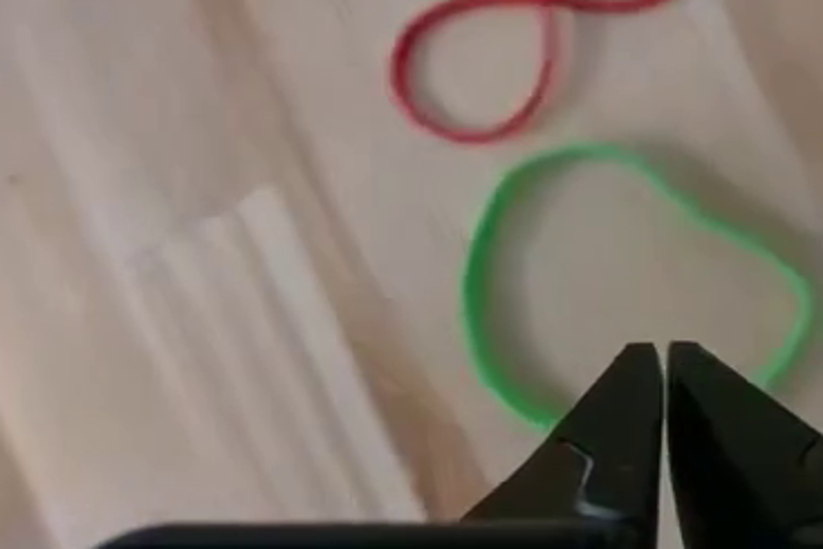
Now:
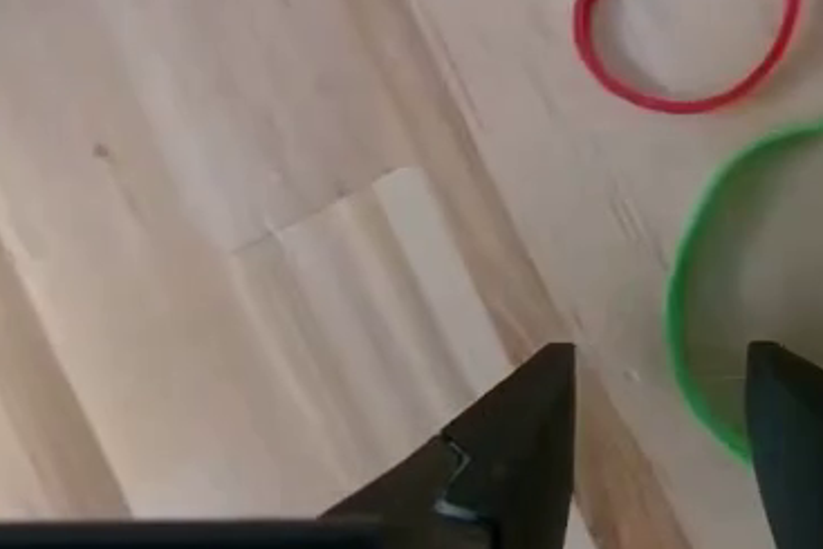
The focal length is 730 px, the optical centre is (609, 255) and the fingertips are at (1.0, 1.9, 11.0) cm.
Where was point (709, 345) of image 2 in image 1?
[500, 327]
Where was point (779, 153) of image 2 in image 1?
[546, 172]
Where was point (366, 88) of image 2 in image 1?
[233, 124]
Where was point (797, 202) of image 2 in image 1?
[561, 211]
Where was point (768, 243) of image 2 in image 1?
[541, 243]
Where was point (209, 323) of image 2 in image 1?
[103, 326]
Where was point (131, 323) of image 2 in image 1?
[35, 328]
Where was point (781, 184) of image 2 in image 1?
[550, 197]
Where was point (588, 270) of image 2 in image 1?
[405, 268]
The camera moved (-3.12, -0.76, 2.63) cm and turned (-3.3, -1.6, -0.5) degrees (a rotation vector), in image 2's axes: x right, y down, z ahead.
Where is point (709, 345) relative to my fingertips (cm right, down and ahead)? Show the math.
Same point in image 1: (500, 327)
Lens distortion: small
With the camera's turn undone = (500, 327) rotated by (3.3, 1.6, 0.5) degrees = (521, 284)
Shift in x = 521 - 709 = -188 px
Pixels from centre = 521 - 609 = -88 px
Depth = (focal length * move right - pixels from centre * move ahead) / shift = (730 * (-3.12) - (-88) * 2.63) / (-188) = (-2277.6 - (-231.44)) / (-188) = -2046.16 / (-188) = 10.9 cm
Right of the camera = (x - centre x) * depth / focal length = (709 - 609) * 10.9 / 730 = 1.5 cm
Down from the camera = (y - centre y) * depth / focal length = (345 - 255) * 10.9 / 730 = 1.3 cm
Offset = (right, down, depth) - fingertips = (1.5, 1.3, 10.9) - (1.0, 1.9, 11.0) = (0.5, -0.6, -0.1) cm
Would closing now pinch that exact spot? yes
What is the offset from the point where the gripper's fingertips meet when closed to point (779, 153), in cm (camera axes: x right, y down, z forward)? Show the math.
Same point in image 1: (546, 172)
Lens distortion: small
With the camera's turn undone = (546, 172) rotated by (3.3, 1.6, 0.5) degrees = (567, 129)
Shift in x = 567 - 779 = -212 px
Pixels from centre = 567 - 609 = -42 px
Depth = (focal length * move right - pixels from centre * move ahead) / shift = (730 * (-3.12) - (-42) * 2.63) / (-212) = (-2277.6 - (-110.46)) / (-212) = -2167.14 / (-212) = 10.2 cm
Right of the camera = (x - centre x) * depth / focal length = (779 - 609) * 10.2 / 730 = 2.4 cm
Down from the camera = (y - centre y) * depth / focal length = (153 - 255) * 10.2 / 730 = -1.4 cm
Offset = (right, down, depth) - fingertips = (2.4, -1.4, 10.2) - (1.0, 1.9, 11.0) = (1.4, -3.3, -0.8) cm
Would closing now pinch that exact spot? no
